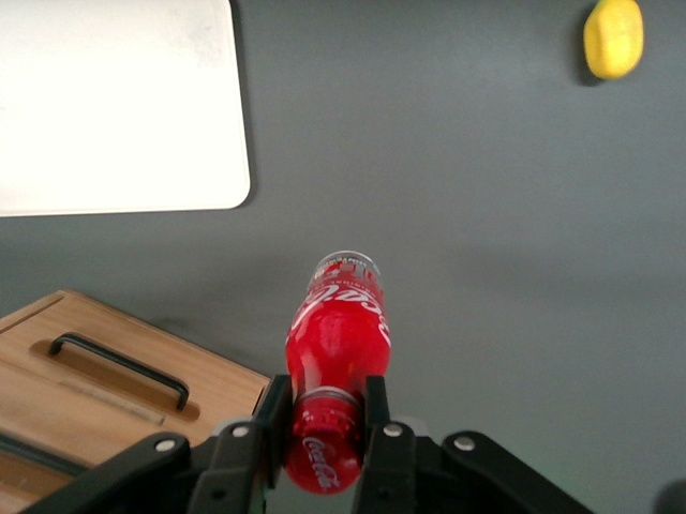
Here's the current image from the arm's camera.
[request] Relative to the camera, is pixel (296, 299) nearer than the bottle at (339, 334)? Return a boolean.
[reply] False
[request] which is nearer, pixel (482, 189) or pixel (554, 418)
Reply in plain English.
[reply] Pixel (482, 189), I think.
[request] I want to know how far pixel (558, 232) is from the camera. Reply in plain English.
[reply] It's about 0.549m away.
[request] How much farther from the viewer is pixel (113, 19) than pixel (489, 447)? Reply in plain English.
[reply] Roughly 0.378m.
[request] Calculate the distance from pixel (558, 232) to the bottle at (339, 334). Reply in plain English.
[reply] roughly 0.481m
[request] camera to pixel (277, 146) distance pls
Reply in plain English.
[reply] The depth is 0.521m.
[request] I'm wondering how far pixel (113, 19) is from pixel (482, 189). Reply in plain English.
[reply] About 0.490m apart.
